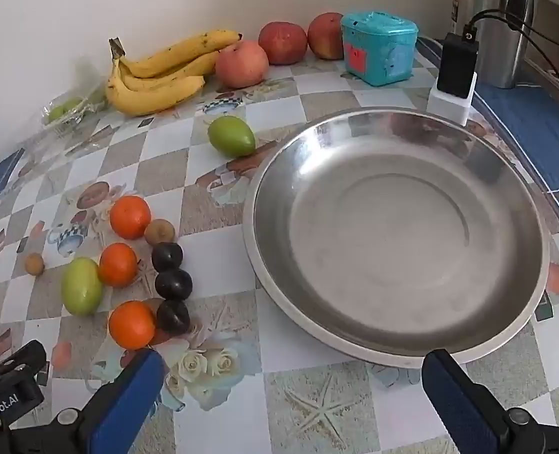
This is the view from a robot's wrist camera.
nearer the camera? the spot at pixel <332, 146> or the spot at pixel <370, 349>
the spot at pixel <370, 349>
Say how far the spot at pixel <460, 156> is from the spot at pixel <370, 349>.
20.7 cm
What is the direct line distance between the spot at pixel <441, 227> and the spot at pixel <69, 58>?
66.5 cm
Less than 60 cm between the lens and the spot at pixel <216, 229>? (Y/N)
Y
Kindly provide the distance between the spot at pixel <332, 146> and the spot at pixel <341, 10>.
34.8 cm
